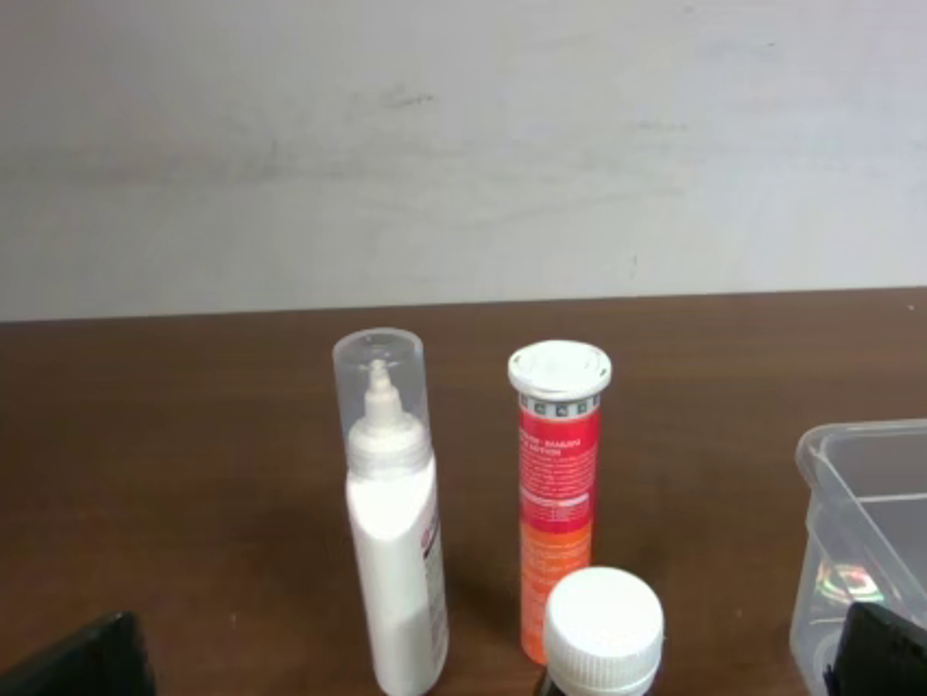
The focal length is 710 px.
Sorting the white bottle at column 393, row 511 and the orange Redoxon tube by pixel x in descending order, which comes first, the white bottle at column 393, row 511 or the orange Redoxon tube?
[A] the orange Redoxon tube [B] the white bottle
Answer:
[A] the orange Redoxon tube
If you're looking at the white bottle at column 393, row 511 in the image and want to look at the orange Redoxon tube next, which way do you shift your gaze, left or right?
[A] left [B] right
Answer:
[B] right
